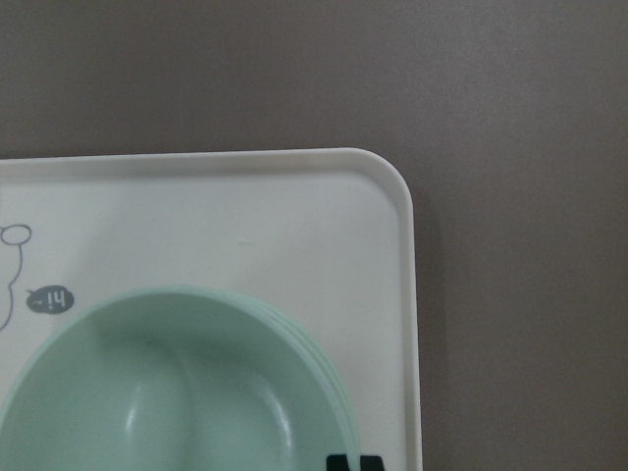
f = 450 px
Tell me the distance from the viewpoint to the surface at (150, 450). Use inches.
The depth is 8.4 in.
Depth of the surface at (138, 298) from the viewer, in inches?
I'd say 8.3 in.
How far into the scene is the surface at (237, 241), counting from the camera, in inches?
About 9.9 in from the camera.
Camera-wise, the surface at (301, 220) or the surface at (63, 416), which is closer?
The nearer one is the surface at (63, 416).
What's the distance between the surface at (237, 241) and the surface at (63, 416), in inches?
Around 4.5 in.
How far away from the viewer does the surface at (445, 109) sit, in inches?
About 10.0 in.
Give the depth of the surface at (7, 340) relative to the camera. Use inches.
I'd estimate 10.1 in.
